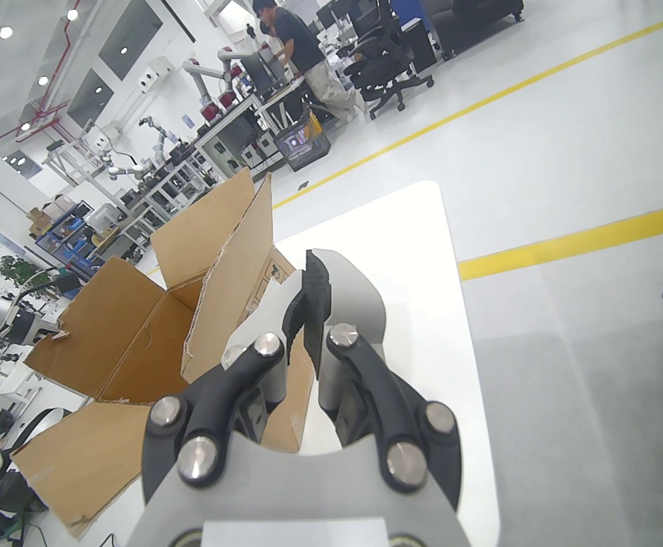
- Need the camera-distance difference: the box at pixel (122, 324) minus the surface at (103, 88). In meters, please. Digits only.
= -4.35
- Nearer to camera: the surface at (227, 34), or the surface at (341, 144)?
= surface at (341, 144)
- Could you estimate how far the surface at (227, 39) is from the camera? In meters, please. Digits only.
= 4.25
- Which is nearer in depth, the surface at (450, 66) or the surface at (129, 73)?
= surface at (450, 66)
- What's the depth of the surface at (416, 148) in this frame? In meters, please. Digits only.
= 2.05
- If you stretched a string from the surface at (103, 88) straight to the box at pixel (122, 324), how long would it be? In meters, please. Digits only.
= 7.06
